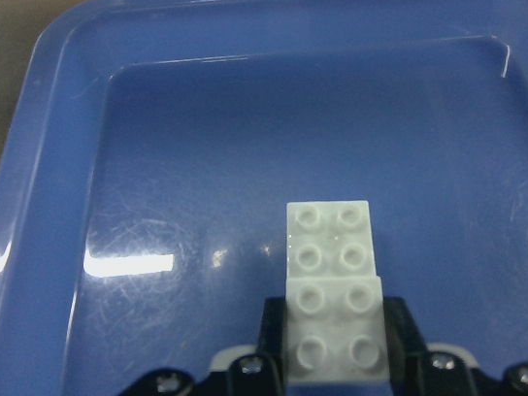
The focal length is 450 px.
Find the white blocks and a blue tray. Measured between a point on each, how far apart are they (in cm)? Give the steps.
White blocks: at (335, 304), depth ≈ 14.5 cm
Blue tray: at (47, 124), depth ≈ 18.9 cm
Gap in the image plane ≈ 13.3 cm
Depth gap = 18.9 − 14.5 = 4.4 cm
Straight-line distance = √(gap in the image plane² + depth gap²) = √(13.3² + 4.4²) = 14.0 cm
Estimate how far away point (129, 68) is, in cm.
24.1
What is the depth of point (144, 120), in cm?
22.3
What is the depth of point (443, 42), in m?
0.250
